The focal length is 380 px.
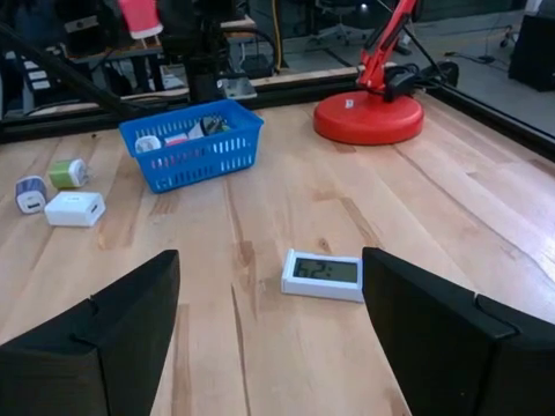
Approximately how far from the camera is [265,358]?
0.24 m

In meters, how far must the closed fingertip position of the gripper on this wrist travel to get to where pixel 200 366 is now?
0.16

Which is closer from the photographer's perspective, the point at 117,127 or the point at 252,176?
the point at 252,176

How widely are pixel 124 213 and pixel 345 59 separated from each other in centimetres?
372.3

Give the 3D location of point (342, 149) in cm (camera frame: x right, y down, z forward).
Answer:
(8.1, -7.4, 48.8)

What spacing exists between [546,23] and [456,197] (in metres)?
3.27

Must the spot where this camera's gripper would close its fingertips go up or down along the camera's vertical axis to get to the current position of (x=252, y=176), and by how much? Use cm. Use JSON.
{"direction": "up", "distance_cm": 5.5}

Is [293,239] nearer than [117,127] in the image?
Yes

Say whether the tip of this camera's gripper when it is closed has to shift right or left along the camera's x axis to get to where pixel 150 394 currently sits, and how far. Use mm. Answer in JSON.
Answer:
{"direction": "left", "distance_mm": 28}

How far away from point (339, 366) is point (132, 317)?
19.6 centimetres

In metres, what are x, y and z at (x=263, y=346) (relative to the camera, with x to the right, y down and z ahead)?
(-0.010, 0.091, 0.250)

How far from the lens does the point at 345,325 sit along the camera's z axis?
26.2 cm

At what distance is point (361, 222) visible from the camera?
1.170 feet

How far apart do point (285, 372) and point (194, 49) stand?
1.608 ft

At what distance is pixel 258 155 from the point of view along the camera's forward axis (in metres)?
0.48

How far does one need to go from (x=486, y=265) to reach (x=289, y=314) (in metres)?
0.16

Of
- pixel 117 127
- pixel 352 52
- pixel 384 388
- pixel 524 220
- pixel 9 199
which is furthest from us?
pixel 352 52

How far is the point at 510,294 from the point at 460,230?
74 millimetres

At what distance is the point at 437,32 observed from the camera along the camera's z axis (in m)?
4.49

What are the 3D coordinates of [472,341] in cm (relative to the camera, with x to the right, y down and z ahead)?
(3.3, 2.3, 6.7)

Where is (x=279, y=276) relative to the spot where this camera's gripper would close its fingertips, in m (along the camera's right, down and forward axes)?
(0.001, 0.037, 0.193)

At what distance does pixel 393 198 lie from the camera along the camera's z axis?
0.39 m

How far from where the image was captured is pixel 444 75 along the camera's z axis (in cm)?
64.0

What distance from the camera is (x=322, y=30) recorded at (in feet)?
14.64

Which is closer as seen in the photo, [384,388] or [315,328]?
[384,388]

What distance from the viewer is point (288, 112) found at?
2.007 ft

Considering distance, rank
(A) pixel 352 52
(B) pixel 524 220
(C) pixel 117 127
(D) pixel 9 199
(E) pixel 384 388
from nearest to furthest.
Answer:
(E) pixel 384 388
(B) pixel 524 220
(D) pixel 9 199
(C) pixel 117 127
(A) pixel 352 52
